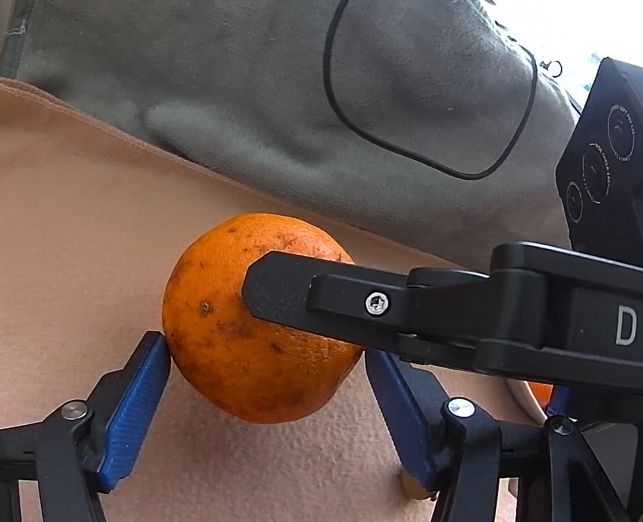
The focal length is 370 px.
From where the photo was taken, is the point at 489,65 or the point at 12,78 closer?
the point at 12,78

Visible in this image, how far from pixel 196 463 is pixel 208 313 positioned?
0.07 metres

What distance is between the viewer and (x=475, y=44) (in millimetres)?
179

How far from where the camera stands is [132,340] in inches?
5.43

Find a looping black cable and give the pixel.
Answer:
(354, 126)

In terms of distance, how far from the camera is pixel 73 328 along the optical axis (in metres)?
0.12

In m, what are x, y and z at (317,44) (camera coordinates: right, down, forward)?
(0.001, -0.117, 0.175)

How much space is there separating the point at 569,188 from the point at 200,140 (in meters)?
0.21

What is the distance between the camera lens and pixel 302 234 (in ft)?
0.39

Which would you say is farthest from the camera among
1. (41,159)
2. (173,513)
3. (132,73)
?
(132,73)

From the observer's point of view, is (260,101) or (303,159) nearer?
(260,101)

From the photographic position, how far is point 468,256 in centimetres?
31.1

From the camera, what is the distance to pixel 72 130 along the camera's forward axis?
16.6 centimetres

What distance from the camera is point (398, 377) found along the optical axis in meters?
0.10

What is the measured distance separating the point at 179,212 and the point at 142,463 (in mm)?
138

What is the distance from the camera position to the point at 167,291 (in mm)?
112

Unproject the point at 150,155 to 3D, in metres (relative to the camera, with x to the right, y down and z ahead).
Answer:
(-0.102, -0.064, 0.198)

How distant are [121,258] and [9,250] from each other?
57mm
